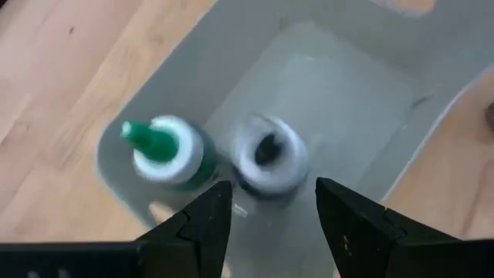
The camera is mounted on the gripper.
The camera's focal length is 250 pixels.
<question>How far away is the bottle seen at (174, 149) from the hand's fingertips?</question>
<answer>4.4 cm</answer>
